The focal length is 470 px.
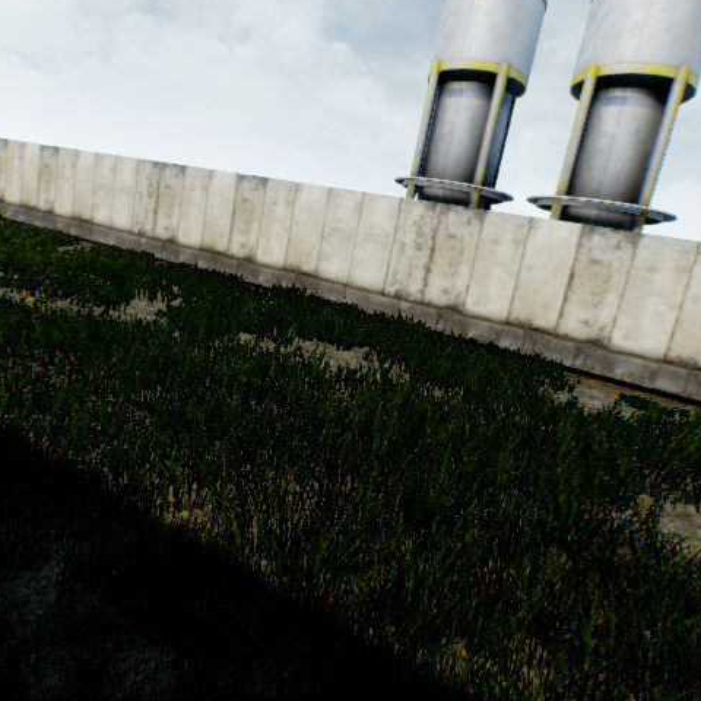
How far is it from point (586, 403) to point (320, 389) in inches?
240

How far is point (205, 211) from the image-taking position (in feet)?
54.3

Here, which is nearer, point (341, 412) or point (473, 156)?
point (341, 412)

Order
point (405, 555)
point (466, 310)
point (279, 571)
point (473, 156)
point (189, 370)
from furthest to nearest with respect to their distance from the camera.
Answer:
point (473, 156), point (466, 310), point (189, 370), point (405, 555), point (279, 571)

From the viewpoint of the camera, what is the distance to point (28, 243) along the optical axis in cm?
1295

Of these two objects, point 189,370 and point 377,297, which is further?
point 377,297

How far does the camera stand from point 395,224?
13.8m

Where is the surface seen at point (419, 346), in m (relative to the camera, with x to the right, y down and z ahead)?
(1.58, -0.11, 10.81)

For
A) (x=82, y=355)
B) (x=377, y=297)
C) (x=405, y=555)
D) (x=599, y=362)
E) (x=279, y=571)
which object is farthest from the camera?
(x=377, y=297)

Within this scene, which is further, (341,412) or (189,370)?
(189,370)

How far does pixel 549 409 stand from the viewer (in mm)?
8846

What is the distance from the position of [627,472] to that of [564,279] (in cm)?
681

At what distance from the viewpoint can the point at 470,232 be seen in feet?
42.5

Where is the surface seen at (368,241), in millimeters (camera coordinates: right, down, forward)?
(562, -3388, 14220)

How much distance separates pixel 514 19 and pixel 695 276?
1235cm

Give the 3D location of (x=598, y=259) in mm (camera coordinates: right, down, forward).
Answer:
(6239, -2334, 11847)

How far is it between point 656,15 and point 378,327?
47.2ft

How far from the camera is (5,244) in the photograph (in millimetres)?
12634

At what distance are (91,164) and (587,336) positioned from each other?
1954cm

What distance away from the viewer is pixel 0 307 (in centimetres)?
806

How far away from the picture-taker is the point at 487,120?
17.8 metres

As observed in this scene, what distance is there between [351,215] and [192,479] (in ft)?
37.4

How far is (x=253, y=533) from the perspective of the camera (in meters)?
4.11
